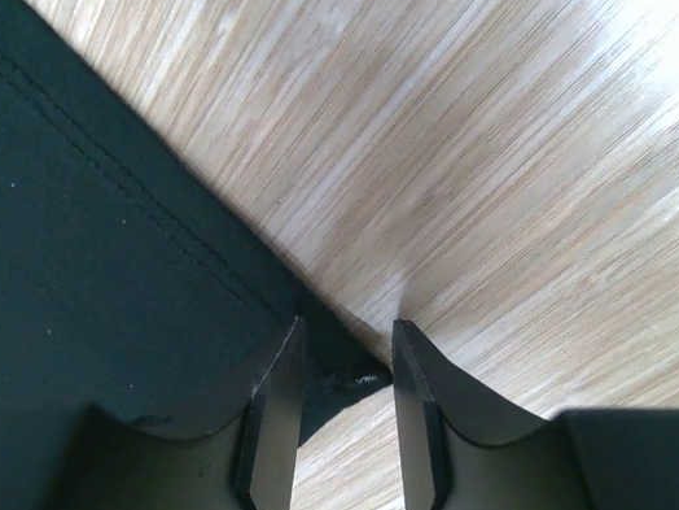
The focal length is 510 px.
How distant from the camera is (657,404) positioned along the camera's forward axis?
14.0 cm

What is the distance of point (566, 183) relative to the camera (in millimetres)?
119

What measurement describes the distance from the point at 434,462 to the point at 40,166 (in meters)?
0.148

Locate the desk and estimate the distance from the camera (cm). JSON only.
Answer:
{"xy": [522, 153], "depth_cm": 11.9}

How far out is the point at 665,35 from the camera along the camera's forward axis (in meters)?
0.101

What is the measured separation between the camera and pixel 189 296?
16.6 cm

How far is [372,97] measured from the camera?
12.3cm

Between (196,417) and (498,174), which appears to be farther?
(498,174)

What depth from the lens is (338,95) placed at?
0.125 metres

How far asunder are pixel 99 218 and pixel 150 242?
18 mm

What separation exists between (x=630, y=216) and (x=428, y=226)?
49mm

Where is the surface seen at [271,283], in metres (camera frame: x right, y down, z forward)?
(-0.021, 0.009, 0.155)

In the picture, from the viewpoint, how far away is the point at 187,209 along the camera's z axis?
0.150 metres

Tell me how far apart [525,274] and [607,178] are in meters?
0.031

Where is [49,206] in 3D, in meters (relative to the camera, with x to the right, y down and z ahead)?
(-0.092, -0.015, 0.164)

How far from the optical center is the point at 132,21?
0.131 m

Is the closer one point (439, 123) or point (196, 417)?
point (196, 417)
